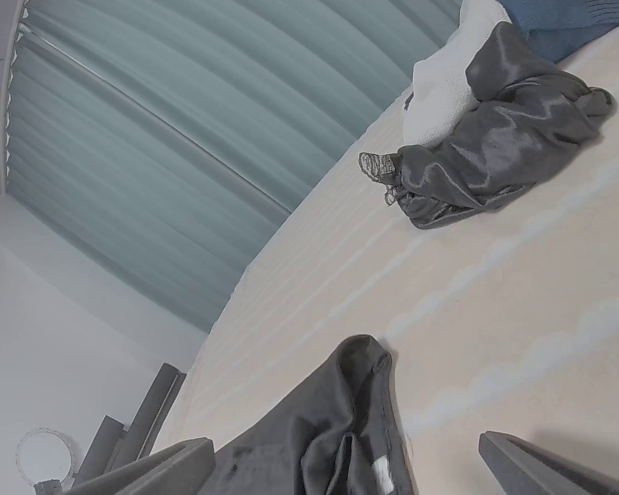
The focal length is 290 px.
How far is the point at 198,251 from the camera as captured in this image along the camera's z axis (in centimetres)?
213.4

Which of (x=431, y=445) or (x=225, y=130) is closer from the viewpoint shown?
(x=431, y=445)

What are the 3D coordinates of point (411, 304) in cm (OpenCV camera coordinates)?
(7.6, 4.1, 20.5)

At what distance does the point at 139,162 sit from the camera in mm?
1795

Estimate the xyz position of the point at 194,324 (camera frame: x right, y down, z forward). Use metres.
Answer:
(-1.122, 0.708, 2.652)

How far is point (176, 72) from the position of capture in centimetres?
144.6

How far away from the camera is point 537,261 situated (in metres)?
0.130

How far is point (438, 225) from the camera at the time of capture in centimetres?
23.9

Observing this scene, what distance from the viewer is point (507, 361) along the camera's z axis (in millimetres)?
110

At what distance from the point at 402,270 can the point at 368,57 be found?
139.6cm

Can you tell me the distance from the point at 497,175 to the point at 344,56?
1.411 metres

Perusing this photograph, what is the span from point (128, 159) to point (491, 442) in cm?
225.1

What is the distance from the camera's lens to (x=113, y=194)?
77.66 inches

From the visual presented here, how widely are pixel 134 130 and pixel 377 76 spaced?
1452mm

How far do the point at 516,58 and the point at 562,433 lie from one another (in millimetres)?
232

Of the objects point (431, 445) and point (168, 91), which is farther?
point (168, 91)

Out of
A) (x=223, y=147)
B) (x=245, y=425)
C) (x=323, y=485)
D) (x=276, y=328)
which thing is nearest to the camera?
(x=323, y=485)

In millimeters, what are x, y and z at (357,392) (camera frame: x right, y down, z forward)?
(31, 95, 174)

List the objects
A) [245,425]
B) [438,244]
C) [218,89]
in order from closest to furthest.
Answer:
[438,244]
[245,425]
[218,89]

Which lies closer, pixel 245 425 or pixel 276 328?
pixel 245 425

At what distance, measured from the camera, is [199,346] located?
8.340 ft

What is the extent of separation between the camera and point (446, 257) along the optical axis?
202mm

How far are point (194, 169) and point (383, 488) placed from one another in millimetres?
1909
